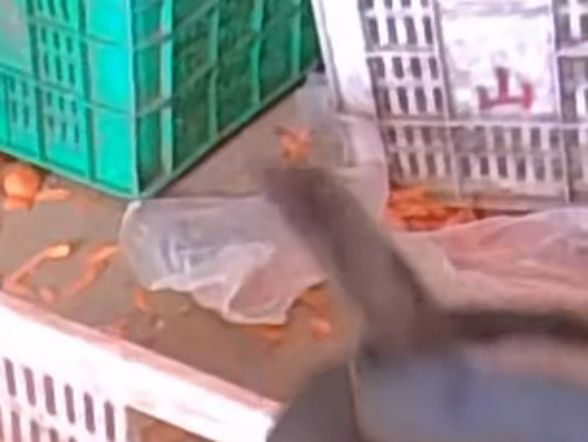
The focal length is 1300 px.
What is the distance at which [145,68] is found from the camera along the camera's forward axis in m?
1.131

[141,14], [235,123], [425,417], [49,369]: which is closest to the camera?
[425,417]

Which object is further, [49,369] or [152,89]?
[152,89]

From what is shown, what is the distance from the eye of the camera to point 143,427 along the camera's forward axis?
0.676 metres

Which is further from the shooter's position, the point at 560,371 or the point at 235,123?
the point at 235,123

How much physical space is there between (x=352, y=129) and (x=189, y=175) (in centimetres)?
16.3

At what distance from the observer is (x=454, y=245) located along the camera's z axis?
110.8cm

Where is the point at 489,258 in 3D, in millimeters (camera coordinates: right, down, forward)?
(164, 31, 1100)

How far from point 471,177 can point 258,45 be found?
274 millimetres

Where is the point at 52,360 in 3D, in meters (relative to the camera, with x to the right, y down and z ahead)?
(-0.124, 0.072, 0.674)

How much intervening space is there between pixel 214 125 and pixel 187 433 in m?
0.683

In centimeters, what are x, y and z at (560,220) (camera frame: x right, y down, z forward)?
(22.0, -0.1, 108.2)

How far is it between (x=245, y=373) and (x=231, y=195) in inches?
8.11

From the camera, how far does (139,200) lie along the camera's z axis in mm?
1198

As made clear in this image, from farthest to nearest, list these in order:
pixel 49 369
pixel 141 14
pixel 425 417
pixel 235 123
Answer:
pixel 235 123 > pixel 141 14 > pixel 49 369 > pixel 425 417

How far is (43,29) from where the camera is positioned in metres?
1.163

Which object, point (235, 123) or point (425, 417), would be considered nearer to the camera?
point (425, 417)

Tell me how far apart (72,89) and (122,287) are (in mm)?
194

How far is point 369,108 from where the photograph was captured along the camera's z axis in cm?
115.7

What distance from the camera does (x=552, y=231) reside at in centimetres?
108.3

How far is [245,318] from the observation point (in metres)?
1.063

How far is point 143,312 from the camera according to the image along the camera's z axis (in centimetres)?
109.1
